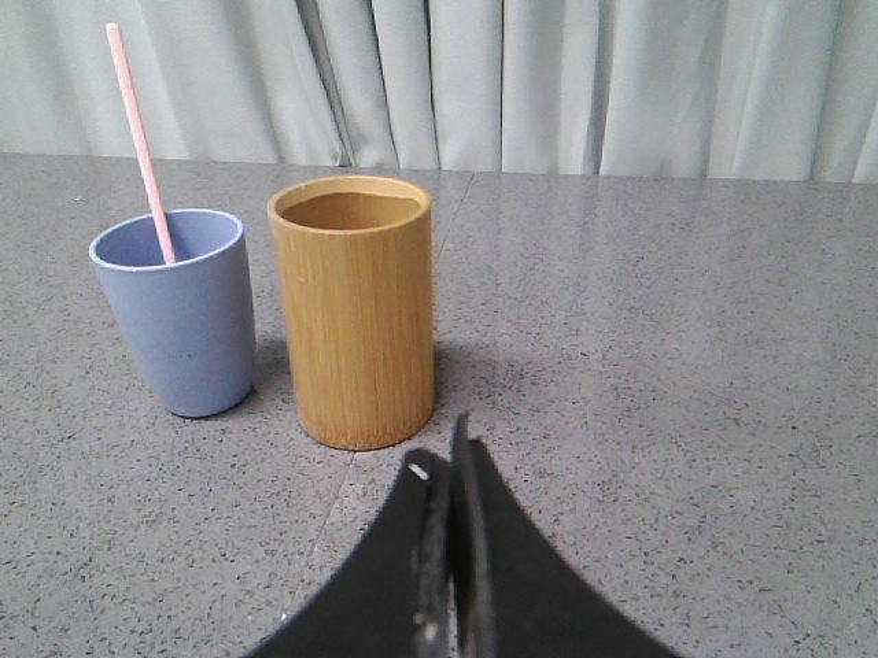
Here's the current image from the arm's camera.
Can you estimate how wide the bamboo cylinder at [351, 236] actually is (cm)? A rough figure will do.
8
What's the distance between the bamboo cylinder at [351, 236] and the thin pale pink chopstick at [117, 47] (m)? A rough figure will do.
0.17
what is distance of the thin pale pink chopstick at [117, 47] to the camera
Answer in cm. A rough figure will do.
36
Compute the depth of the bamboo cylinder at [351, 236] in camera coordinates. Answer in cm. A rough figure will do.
31
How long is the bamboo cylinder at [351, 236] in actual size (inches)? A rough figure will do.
6
